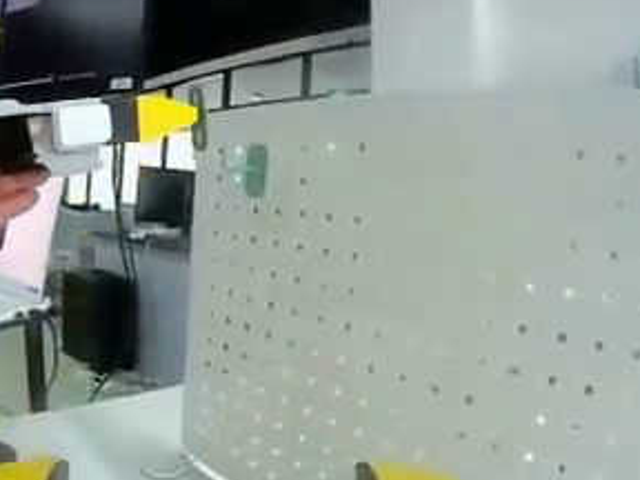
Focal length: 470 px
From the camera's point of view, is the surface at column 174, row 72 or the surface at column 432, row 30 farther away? surface at column 174, row 72
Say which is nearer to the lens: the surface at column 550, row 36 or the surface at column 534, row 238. surface at column 534, row 238
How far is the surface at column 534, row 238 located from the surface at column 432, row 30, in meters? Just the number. 2.75
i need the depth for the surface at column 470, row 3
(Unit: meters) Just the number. 2.46
